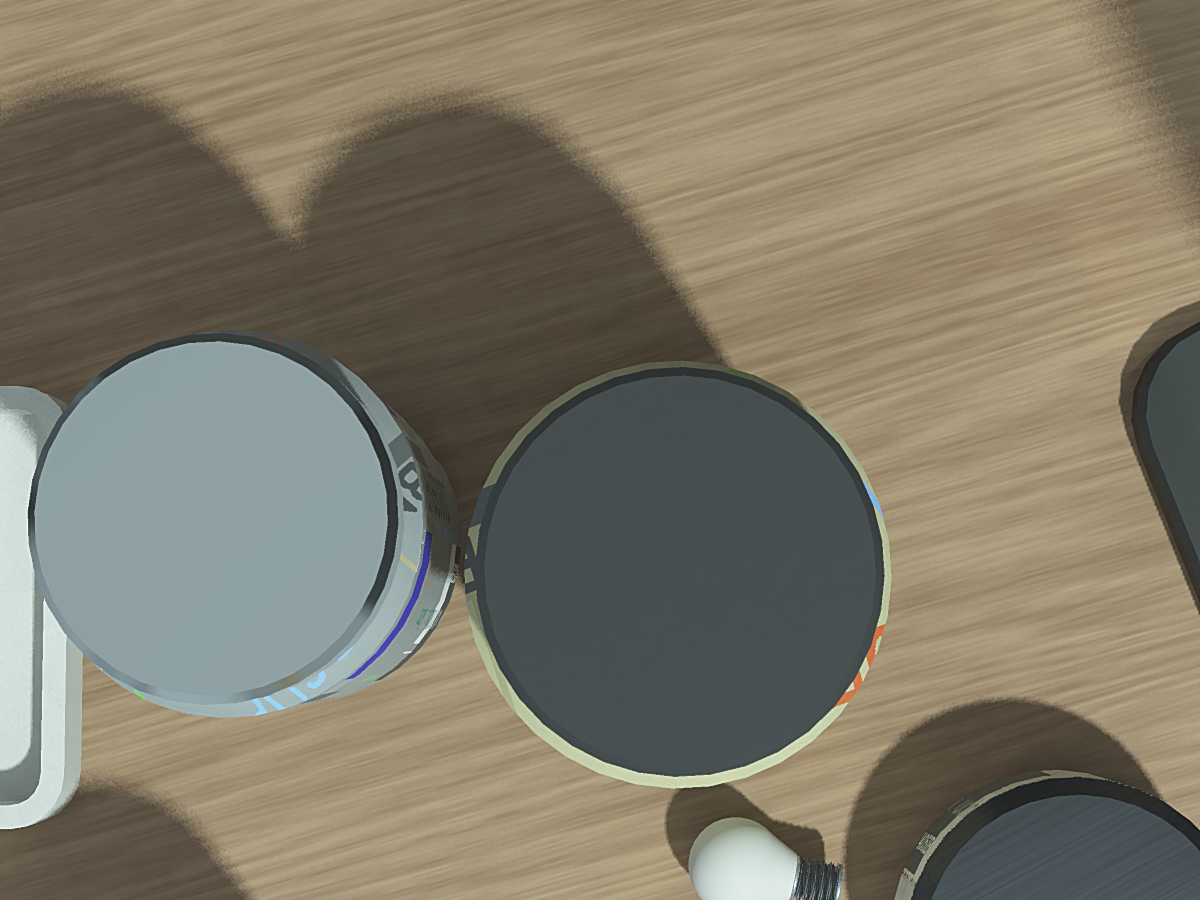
The segment joining the jar at pixel x=241, y=526 and the bulb at pixel x=756, y=866 has a length of 173 mm.
The vector from the surface at x=913, y=402 to the surface at x=224, y=837 has a length of 214 mm.
The actual distance between the surface at x=735, y=534 and the surface at x=690, y=693 is close to 33 mm.
Of the two, the jar at pixel x=241, y=526 and the bulb at pixel x=756, y=866, the farther is the bulb.
From where the picture was taken, the surface at x=1097, y=721 is about 555 mm away.
Of the two, the surface at x=735, y=534 and the surface at x=115, y=58, the farther is the surface at x=115, y=58.
Measured from the camera, the surface at x=224, y=837 is 555 mm away.
Relative to the camera, the surface at x=913, y=402 is deeper than the surface at x=690, y=693 by 140 mm.
